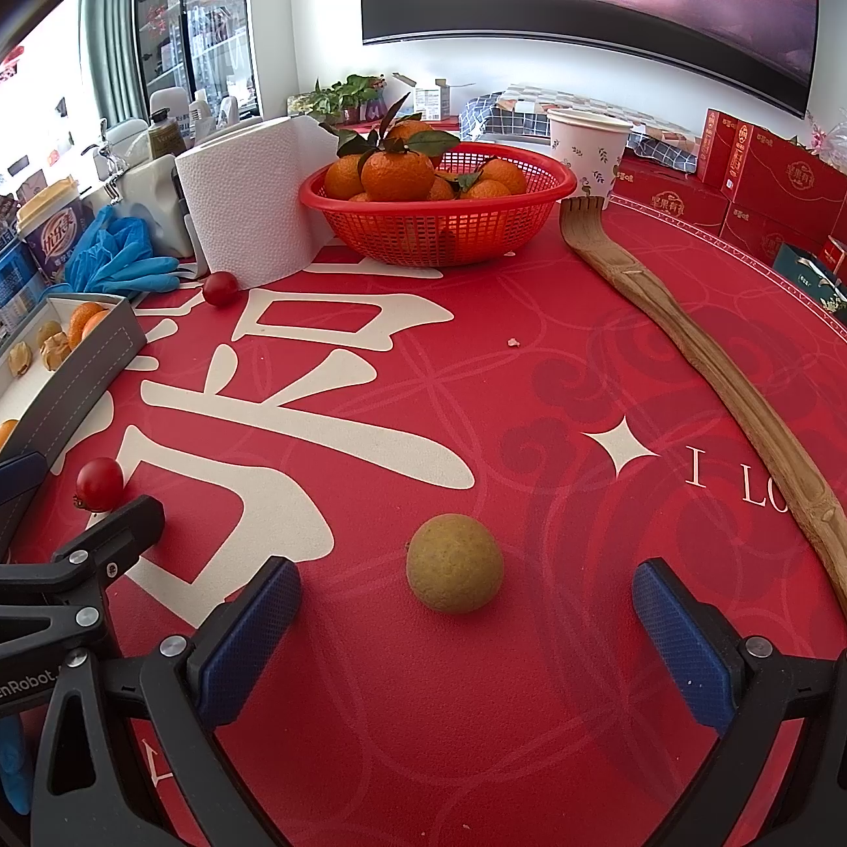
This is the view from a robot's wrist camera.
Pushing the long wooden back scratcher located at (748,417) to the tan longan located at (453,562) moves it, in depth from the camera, closer
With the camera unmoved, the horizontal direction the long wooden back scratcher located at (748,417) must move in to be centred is left.
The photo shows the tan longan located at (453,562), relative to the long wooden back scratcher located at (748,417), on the left.
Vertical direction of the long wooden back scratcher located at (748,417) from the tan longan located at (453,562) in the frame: up
